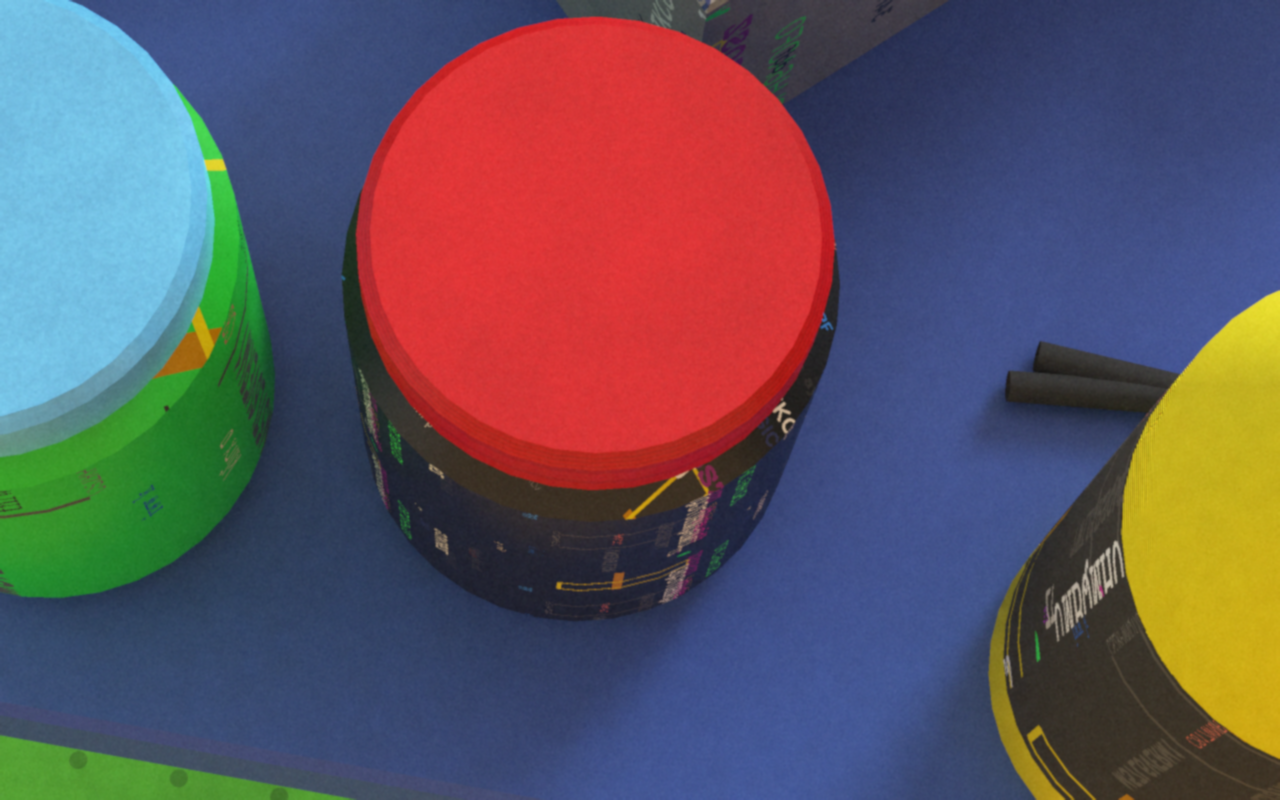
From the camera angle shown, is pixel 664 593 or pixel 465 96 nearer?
pixel 465 96

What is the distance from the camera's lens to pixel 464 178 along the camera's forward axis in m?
0.399

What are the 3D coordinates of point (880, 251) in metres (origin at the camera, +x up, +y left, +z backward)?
(0.026, -0.042, -0.504)

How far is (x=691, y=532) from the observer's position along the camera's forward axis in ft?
1.413

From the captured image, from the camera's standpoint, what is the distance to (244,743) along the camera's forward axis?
47.5 centimetres

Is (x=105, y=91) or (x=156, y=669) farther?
(x=156, y=669)

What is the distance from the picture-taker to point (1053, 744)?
0.449m

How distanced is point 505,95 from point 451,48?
4.32 inches

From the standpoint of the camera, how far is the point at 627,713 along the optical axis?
1.572 ft

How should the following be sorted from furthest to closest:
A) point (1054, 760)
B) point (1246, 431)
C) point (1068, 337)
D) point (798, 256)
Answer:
point (1068, 337), point (1054, 760), point (798, 256), point (1246, 431)

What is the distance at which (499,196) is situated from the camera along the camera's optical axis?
15.70 inches

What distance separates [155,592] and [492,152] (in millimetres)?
121

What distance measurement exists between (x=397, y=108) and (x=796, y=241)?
128 mm

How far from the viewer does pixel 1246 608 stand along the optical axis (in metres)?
0.353

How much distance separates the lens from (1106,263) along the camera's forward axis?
1.657 ft

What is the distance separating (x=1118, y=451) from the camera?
411mm

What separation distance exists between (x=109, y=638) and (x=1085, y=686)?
0.164 m

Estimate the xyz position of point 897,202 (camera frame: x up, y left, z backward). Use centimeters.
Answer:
(3.5, -4.5, -50.6)

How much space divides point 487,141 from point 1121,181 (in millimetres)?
152

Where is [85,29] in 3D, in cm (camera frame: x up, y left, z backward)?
(5.2, 7.7, -40.2)

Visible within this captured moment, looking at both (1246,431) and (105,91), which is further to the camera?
(105,91)

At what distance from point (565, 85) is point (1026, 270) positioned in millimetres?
129

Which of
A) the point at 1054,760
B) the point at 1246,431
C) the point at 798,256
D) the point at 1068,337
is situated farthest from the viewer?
the point at 1068,337
